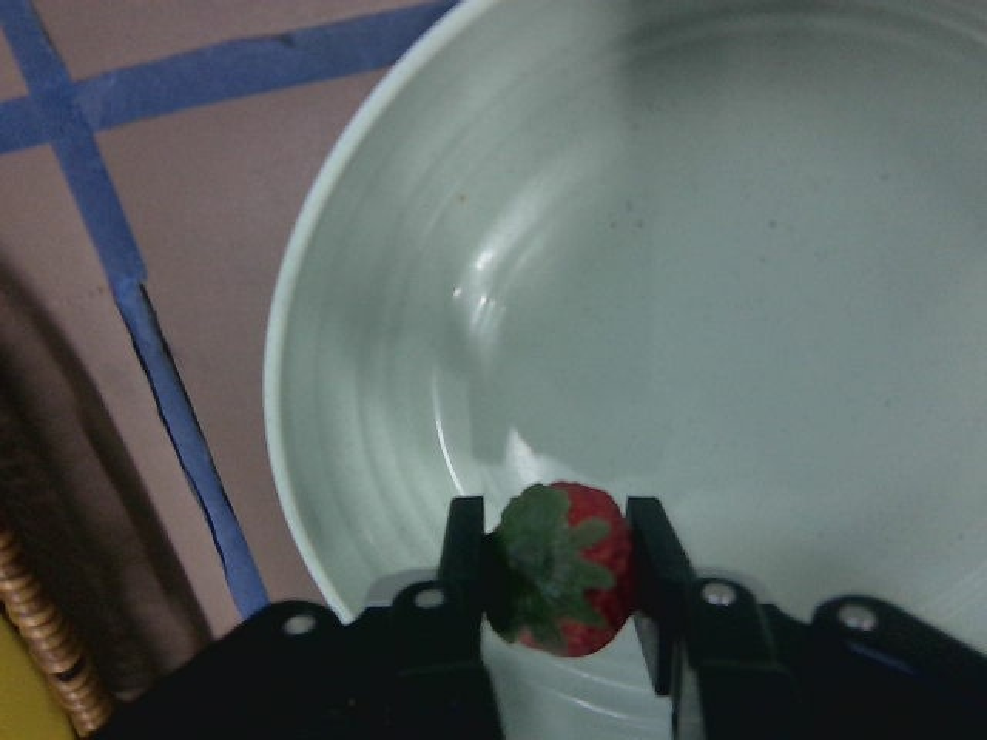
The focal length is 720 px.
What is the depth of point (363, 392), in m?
0.151
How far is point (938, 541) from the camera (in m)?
0.169
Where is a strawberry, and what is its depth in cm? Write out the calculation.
Position in the image: (560, 574)
Endpoints: (560, 481), (560, 654)
Size in pixels = 654 - 481 = 173 px
True size ≈ 3.1 cm
Depth = focal length * true size / size in pixels = 720 * 3.1 / 173 = 12.9 cm
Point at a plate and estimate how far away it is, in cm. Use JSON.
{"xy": [628, 247], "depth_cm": 14.4}
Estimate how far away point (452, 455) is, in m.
0.163
